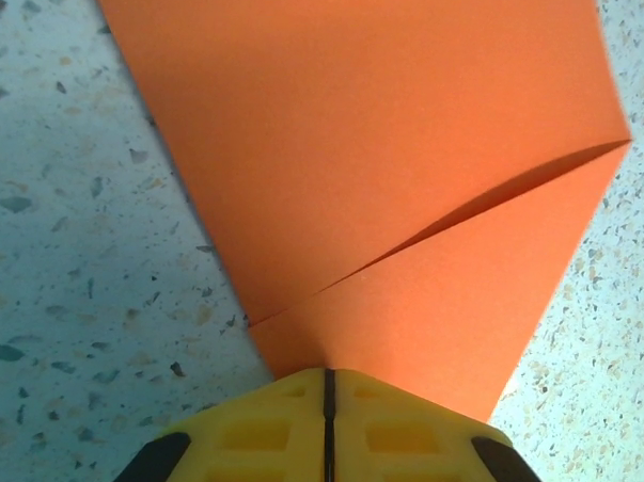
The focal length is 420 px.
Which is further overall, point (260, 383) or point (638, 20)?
point (638, 20)

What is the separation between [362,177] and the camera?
0.091 m

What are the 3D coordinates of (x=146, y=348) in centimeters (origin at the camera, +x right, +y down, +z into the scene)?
(-3.5, 2.1, 8.2)

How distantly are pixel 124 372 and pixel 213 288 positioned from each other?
2.3 cm

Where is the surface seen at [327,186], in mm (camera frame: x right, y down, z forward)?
(1, -12, 88)

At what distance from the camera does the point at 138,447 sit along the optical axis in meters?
0.085

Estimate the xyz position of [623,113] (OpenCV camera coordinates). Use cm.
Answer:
(8.9, -3.8, 12.1)

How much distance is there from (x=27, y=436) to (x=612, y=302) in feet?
0.528

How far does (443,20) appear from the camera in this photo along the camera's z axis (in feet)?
0.304

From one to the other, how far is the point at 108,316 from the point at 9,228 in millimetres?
22

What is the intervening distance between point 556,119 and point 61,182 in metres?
0.118

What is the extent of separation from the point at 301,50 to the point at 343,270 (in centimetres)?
4.6

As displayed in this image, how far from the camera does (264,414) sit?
0.070 metres

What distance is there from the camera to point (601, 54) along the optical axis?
11.4 centimetres

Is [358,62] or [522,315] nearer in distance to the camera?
[358,62]

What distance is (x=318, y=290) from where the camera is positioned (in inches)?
3.60

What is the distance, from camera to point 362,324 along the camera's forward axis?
0.097 metres

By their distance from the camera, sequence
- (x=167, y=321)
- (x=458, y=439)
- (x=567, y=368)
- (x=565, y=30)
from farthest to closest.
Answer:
(x=567, y=368) > (x=565, y=30) > (x=167, y=321) > (x=458, y=439)

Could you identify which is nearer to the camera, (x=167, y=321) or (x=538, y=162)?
(x=167, y=321)

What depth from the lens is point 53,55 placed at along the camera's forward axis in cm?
6.9

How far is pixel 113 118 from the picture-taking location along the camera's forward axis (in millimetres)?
74

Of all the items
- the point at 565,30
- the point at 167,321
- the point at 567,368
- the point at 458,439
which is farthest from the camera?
the point at 567,368

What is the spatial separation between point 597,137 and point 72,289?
0.138 m
